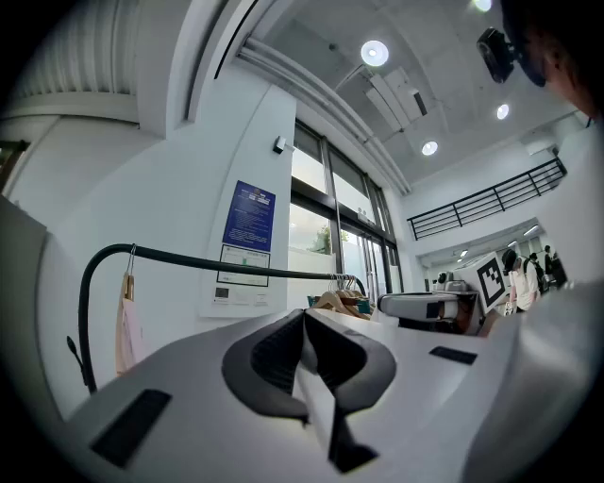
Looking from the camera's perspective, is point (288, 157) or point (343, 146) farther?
point (343, 146)

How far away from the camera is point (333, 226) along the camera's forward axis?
1.99 metres

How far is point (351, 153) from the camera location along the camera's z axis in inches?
126.14

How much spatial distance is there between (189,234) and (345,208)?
6.911 ft

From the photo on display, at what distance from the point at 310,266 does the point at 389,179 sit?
14.934 feet

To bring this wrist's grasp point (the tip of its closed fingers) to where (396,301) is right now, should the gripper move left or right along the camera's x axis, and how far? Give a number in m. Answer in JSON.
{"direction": "right", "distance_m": 0.114}

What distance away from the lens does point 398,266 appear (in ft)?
11.62

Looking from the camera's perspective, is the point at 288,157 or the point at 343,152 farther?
the point at 343,152

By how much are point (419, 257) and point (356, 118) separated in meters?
4.83

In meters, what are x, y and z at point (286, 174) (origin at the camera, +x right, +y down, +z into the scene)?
(-0.142, -0.593, 1.211)

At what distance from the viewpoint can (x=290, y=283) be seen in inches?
49.91

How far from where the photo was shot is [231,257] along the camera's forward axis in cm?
75.0

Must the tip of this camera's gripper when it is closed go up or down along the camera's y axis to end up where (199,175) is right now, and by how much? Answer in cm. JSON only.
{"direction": "up", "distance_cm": 46.4}

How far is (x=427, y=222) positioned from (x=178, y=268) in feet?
20.20

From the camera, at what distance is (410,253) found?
365.3 cm

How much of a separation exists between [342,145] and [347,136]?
0.26 metres

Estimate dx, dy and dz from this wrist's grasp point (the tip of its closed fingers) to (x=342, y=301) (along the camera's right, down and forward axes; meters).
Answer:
(0.149, 0.187, 0.418)

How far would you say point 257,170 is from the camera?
1.02 metres

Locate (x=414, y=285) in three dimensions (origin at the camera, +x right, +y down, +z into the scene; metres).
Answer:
(3.151, 1.253, 3.296)

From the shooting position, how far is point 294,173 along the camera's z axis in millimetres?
1887

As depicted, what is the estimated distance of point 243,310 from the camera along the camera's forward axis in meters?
0.70

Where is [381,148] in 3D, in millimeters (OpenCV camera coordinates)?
(2144, -2494, 3163)

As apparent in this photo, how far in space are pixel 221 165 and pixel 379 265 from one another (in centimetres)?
302.2

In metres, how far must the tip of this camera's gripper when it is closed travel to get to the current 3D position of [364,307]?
0.47

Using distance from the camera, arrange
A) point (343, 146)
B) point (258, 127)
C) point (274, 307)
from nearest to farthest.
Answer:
point (274, 307) → point (258, 127) → point (343, 146)

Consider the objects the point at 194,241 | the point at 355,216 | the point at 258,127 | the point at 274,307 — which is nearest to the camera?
the point at 194,241

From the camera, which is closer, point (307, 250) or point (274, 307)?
point (274, 307)
